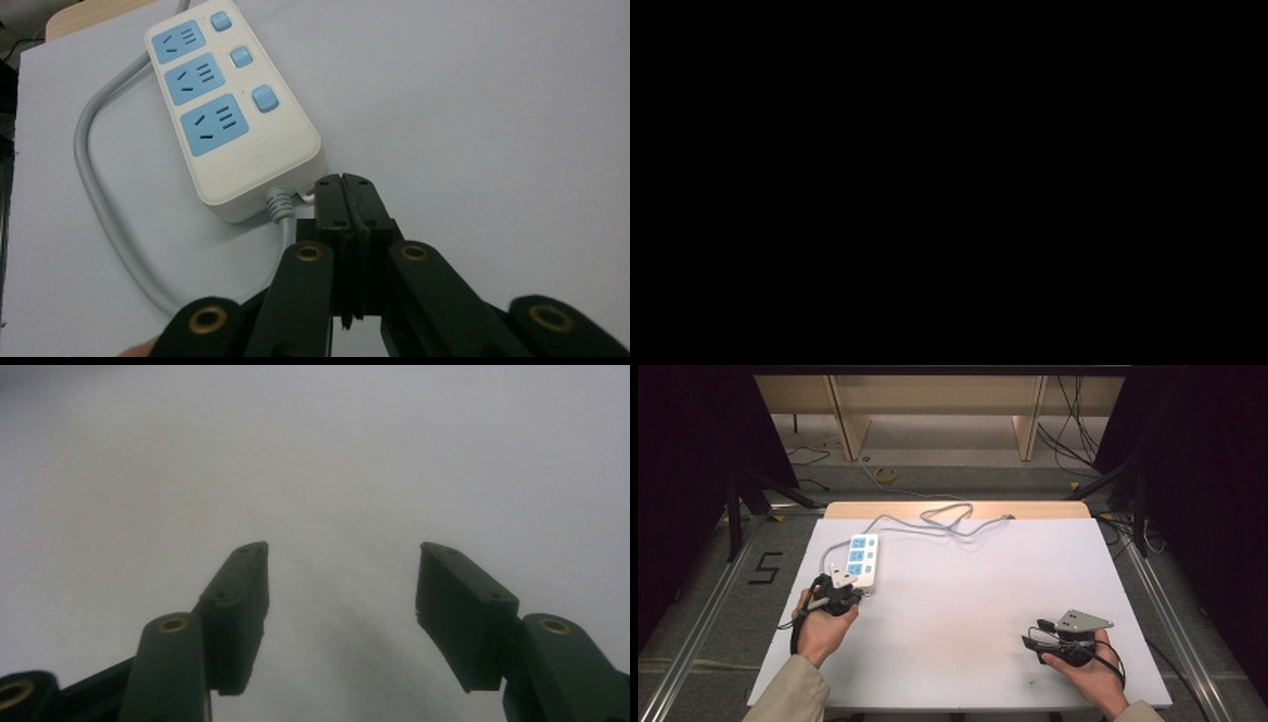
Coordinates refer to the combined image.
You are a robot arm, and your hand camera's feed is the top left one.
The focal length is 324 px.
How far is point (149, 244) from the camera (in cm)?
18.7
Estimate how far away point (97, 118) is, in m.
0.244
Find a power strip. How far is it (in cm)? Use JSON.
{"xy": [230, 112], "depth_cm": 18.6}
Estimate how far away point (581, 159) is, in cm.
17.6
